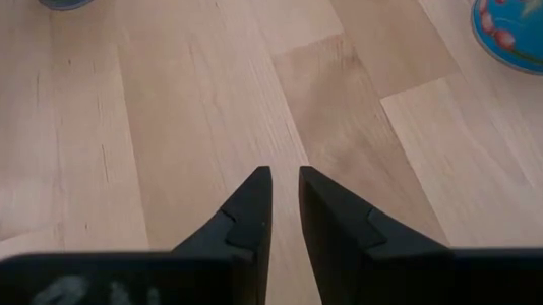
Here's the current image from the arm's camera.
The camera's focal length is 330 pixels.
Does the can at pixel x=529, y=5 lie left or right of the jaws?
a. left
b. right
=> b.
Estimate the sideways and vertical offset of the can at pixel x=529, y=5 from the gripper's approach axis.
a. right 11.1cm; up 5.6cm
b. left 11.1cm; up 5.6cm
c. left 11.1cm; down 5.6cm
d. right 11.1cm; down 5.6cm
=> a.
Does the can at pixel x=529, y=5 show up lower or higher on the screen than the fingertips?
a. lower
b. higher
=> b.
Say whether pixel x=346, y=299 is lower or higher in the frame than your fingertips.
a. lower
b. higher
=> a.
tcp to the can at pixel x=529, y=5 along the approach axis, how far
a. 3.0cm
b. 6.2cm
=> b.
